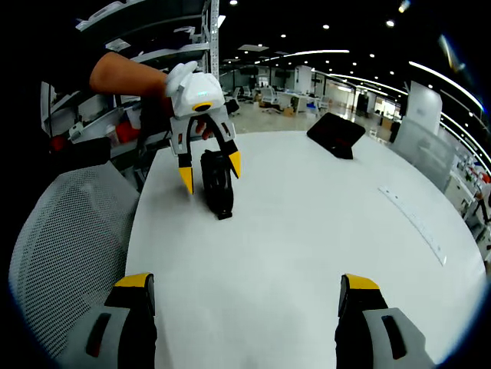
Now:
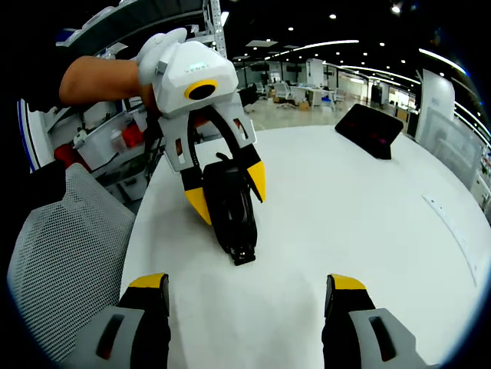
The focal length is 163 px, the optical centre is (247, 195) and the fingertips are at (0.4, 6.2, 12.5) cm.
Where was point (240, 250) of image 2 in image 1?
[222, 208]
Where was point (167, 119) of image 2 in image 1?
[176, 119]
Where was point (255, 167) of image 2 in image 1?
[234, 154]
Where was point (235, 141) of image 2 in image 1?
[221, 137]
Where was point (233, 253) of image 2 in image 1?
[215, 211]
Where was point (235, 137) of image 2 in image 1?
[221, 135]
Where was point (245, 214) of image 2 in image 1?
[226, 184]
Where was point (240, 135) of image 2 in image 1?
[225, 133]
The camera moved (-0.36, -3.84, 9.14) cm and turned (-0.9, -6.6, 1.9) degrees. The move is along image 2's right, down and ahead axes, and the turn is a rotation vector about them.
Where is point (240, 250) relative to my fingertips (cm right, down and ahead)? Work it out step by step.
Same point in image 1: (222, 208)
Lens distortion: small
Without the rotation = (222, 208) rotated by (0.9, 6.6, -1.9) degrees = (241, 206)
Disparity in y = 206 - 250 = -44 px
Pixels from centre = 206 - 195 = 11 px
Depth = (focal length * move down - pixels from centre * move ahead) / disparity = (163 * (-3.84) - 11 * 9.14) / (-44) = (-625.92 - 100.54) / (-44) = -726.46 / (-44) = 16.5 cm
Right of the camera ≈ -0.8 cm
Down from the camera ≈ 5.8 cm
Offset = (right, down, depth) - fingertips = (-0.8, 5.8, 16.5) - (0.4, 6.2, 12.5) = (-1.2, -0.4, 4.0) cm
Between the fingers? no
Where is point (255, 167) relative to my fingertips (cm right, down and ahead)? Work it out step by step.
Same point in image 1: (234, 154)
Lens distortion: too large to triangulate
Depth ≈ 17.7 cm
Right of the camera ≈ 0.8 cm
Down from the camera ≈ -3.2 cm
Offset = (right, down, depth) - fingertips = (0.8, -3.2, 17.7) - (0.4, 6.2, 12.5) = (0.4, -9.4, 5.2) cm
Between the fingers? no
